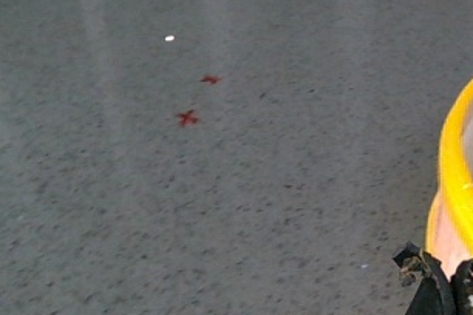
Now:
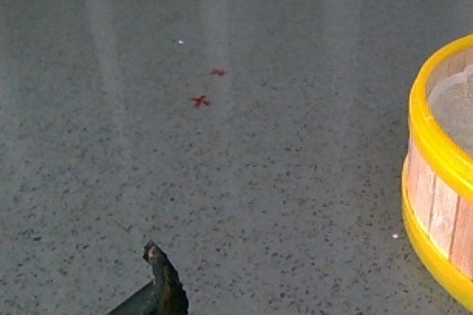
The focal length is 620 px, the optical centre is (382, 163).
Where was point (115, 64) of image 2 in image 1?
[92, 65]
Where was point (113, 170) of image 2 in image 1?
[76, 213]
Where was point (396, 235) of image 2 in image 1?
hidden
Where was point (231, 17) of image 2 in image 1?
[229, 7]
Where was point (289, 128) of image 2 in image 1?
[291, 157]
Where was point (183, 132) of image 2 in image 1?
[164, 159]
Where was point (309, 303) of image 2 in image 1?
out of view
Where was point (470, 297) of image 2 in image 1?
out of view
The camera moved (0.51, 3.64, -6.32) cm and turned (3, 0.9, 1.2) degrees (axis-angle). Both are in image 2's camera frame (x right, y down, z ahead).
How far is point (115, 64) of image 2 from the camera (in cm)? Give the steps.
Match in image 1: (92, 65)
Lens distortion: small
Without the rotation = (92, 65) rotated by (-3, -0.9, -1.2) degrees = (80, 104)
Disparity in y = 104 - 64 = 40 px
Pixels from centre = 104 - 163 = -59 px
Depth = (focal length * move down - pixels from centre * move ahead) / disparity = (620 * 3.64 - (-59) * (-6.32)) / 40 = (2256.8 - 372.88) / 40 = 1883.92 / 40 = 47.1 cm
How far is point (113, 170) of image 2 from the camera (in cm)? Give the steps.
Match in image 1: (76, 213)
Lens distortion: small
Without the rotation = (76, 213) rotated by (-3, -0.9, -1.2) degrees = (63, 253)
Disparity in y = 253 - 170 = 83 px
Pixels from centre = 253 - 163 = 90 px
Depth = (focal length * move down - pixels from centre * move ahead) / disparity = (620 * 3.64 - 90 * (-6.32)) / 83 = (2256.8 - (-568.8)) / 83 = 2825.6 / 83 = 34.0 cm
